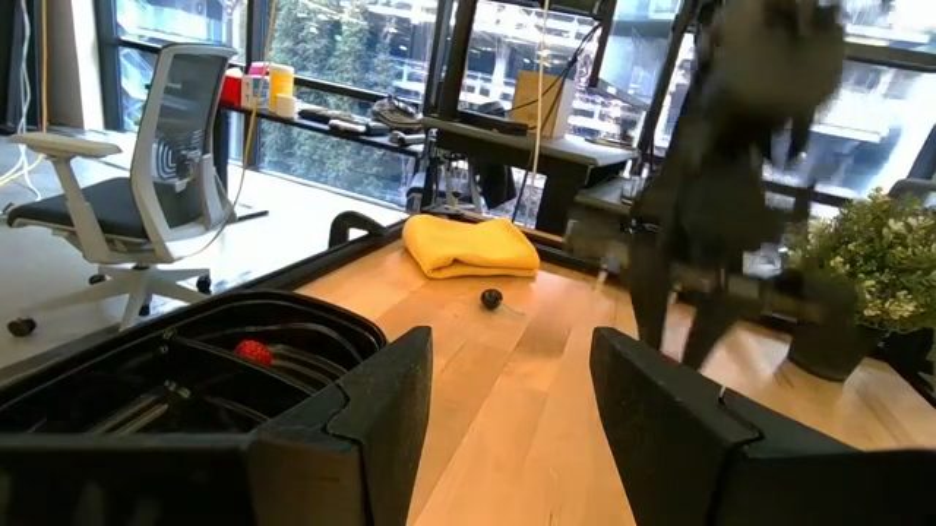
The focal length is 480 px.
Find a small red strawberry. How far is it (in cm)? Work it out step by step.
Location: (252, 349)
Edges: (238, 345), (272, 357)
Span in the image = √((272 - 238)² + (357 - 345)²) = 36 px
True span ≈ 2.7 cm
Depth = focal length × true span / span in the image = 480 × 2.7 / 36 = 36.0 cm
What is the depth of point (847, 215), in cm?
54.4
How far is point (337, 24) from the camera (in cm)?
321.9
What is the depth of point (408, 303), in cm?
53.5
